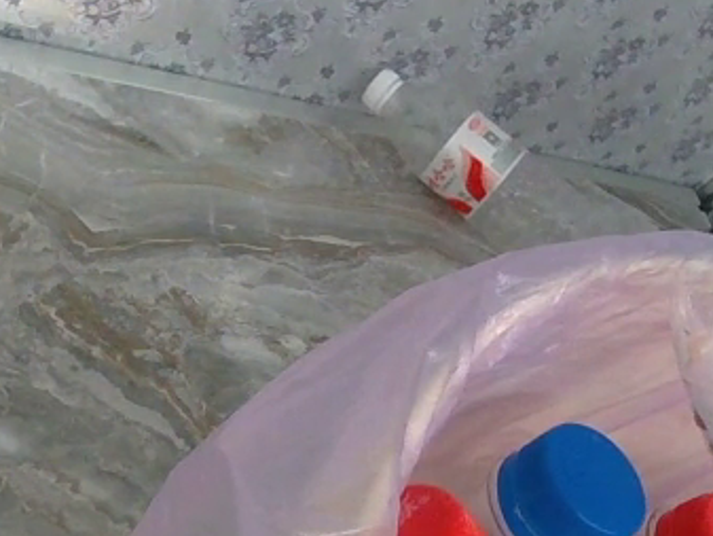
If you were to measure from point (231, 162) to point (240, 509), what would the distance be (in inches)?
18.74

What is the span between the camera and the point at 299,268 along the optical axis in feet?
1.774

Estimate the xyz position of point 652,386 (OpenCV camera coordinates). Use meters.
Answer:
(0.064, 0.026, 0.183)

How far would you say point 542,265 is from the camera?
0.158m

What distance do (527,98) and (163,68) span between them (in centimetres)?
31.0

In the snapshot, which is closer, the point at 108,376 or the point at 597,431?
the point at 597,431

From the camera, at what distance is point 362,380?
0.394ft

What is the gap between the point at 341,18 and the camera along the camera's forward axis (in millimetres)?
607

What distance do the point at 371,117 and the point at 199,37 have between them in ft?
0.512

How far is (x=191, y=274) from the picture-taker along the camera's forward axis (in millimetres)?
494

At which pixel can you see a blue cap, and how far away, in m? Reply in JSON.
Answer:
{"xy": [572, 494], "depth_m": 0.174}

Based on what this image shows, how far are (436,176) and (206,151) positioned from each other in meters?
0.186

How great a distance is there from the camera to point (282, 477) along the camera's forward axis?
106 millimetres

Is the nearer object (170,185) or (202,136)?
(170,185)

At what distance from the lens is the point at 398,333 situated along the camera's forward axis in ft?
0.432

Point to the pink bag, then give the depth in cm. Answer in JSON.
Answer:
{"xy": [307, 435], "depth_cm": 11.3}

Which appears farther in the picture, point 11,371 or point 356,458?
point 11,371

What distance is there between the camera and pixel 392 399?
11.6cm

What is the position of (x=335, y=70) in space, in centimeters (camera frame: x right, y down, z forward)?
(-1.7, -14.9, 64.7)
